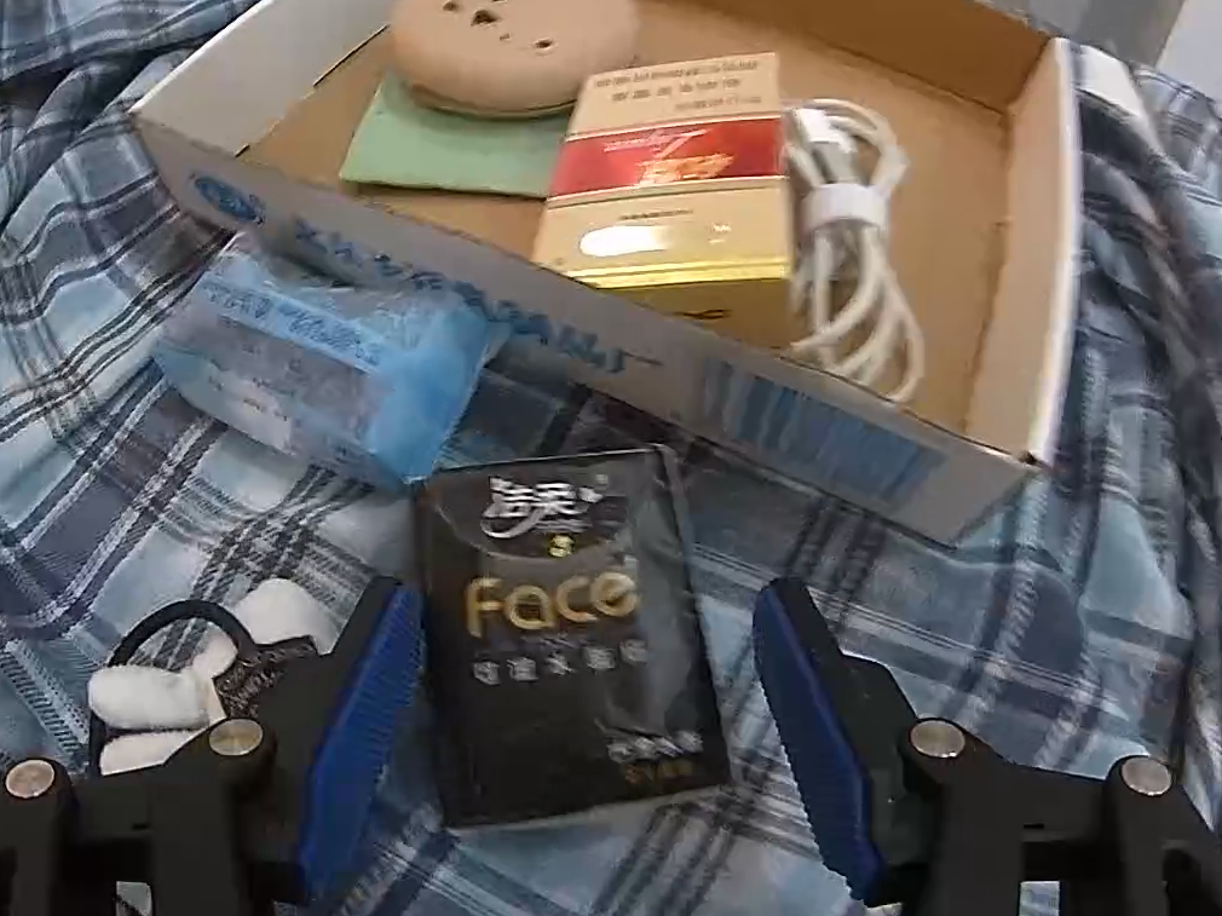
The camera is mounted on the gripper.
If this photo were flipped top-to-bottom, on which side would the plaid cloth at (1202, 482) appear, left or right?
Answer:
Right
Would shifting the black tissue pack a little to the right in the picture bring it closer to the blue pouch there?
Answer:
No
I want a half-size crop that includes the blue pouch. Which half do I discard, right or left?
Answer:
Right
